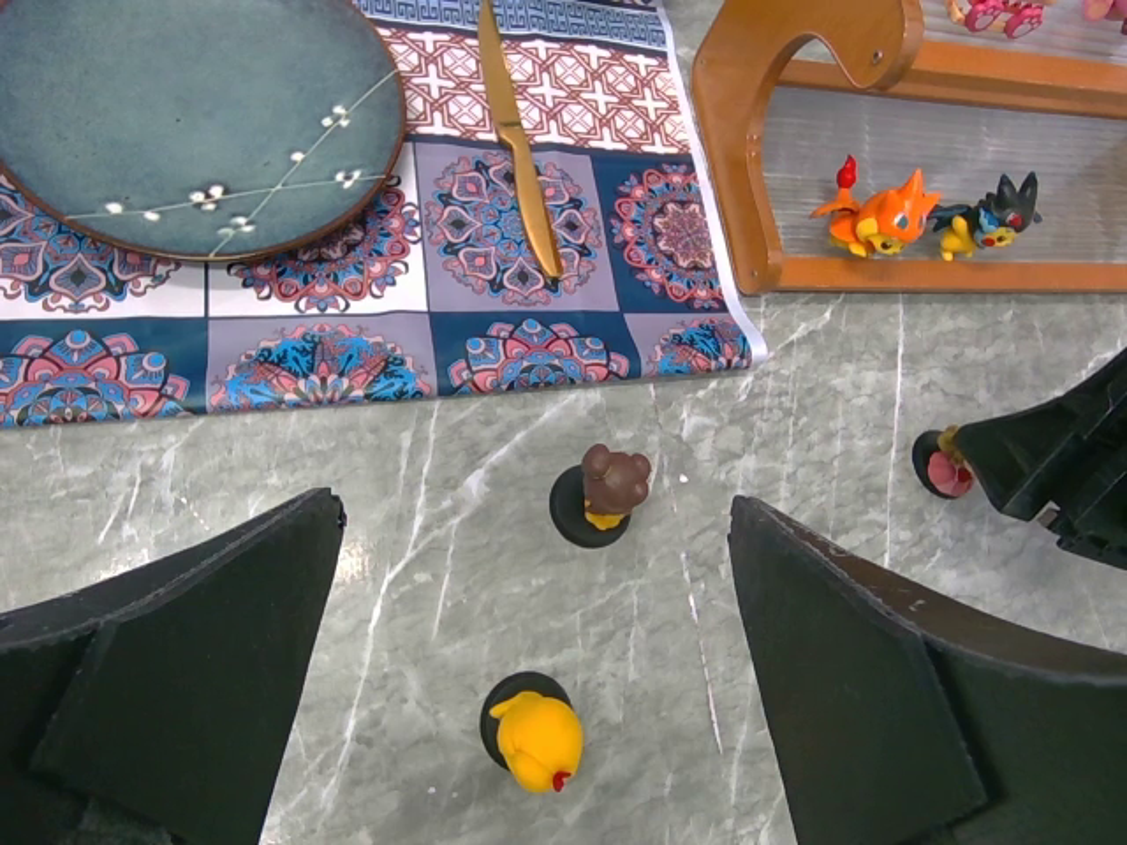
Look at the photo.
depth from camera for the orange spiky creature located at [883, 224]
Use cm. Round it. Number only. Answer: 41
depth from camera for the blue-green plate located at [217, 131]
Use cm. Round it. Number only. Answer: 38
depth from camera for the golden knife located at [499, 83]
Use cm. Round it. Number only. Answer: 45
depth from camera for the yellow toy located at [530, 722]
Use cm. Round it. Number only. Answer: 29
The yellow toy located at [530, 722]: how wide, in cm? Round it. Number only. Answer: 4
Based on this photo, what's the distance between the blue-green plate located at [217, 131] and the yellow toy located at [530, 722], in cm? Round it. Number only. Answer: 36
